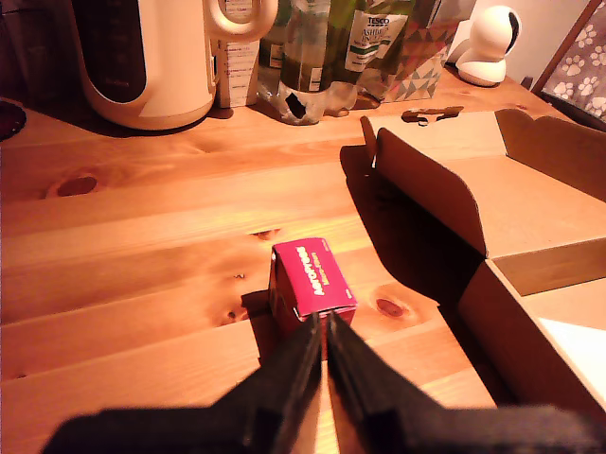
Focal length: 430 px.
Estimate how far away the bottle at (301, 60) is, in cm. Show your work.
True size ~ 4.9 cm
Edge pixels: (282, 60), (323, 62)
Size in pixels = sqrt((323 - 282)**2 + (62 - 60)**2) = 41 px
Distance from the camera = focal length * true size / size in pixels = 430 * 4.9 / 41 = 51.4 cm
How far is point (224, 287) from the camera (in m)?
0.357
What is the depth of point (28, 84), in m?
0.510
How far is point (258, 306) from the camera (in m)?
0.347
